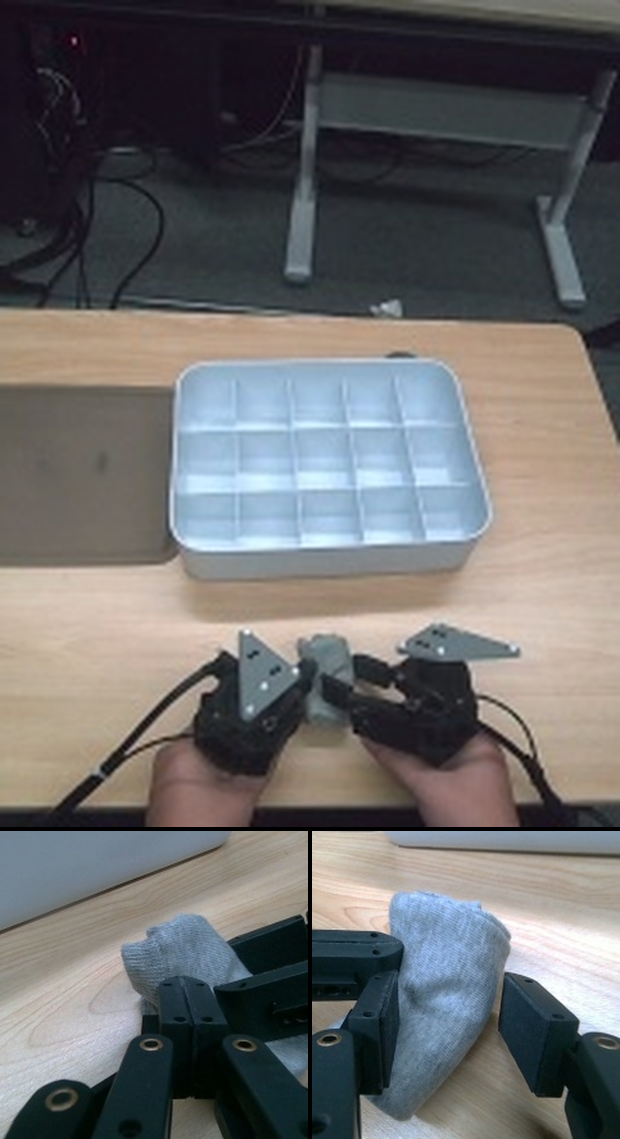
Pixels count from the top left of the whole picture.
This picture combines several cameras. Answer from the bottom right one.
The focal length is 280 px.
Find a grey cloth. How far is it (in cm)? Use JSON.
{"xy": [447, 990], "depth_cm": 8.9}
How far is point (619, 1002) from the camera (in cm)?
10.2
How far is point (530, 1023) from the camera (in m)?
0.07
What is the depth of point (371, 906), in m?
0.19
